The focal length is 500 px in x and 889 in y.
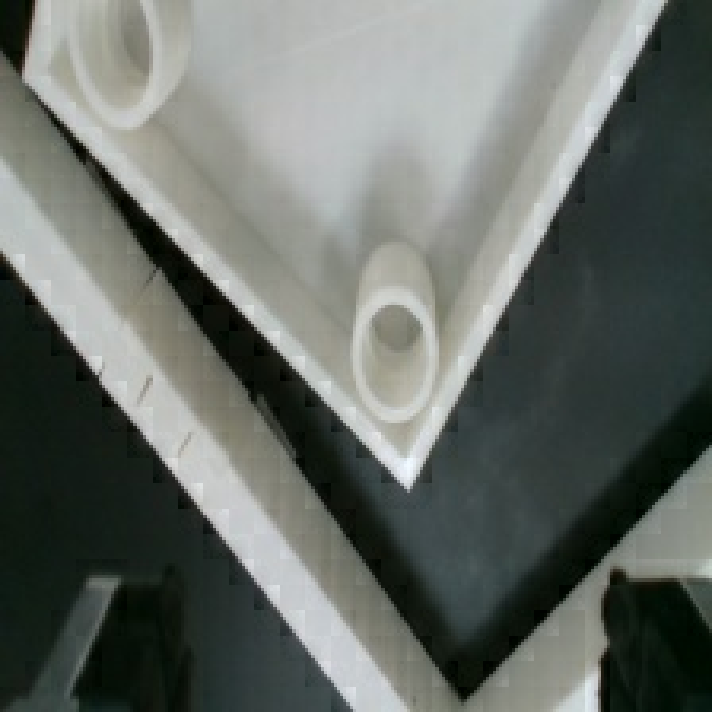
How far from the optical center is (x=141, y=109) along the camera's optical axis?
0.17 metres

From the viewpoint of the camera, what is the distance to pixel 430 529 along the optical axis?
238mm

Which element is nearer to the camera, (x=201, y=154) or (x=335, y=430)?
(x=201, y=154)

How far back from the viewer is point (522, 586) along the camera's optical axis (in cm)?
24.2

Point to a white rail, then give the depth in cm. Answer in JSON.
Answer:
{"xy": [192, 430], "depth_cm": 20.3}

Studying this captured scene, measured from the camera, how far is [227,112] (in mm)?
191

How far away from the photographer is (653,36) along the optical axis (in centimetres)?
17.4

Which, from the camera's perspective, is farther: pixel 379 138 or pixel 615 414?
pixel 615 414

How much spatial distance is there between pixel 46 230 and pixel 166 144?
0.05 m

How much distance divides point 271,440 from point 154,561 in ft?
0.28

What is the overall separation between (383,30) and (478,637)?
171 millimetres

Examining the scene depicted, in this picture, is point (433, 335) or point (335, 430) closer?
point (433, 335)

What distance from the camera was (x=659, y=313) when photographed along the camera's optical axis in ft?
0.65

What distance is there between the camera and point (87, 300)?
0.19m

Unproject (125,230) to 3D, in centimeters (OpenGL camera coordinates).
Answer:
(-9.8, 2.8, -21.1)

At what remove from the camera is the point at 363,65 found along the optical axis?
0.18 metres

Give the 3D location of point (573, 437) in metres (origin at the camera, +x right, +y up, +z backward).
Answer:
(0.092, -0.021, -0.218)

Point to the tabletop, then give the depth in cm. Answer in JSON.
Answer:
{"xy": [545, 367], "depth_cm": 21.1}

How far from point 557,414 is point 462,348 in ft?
0.21
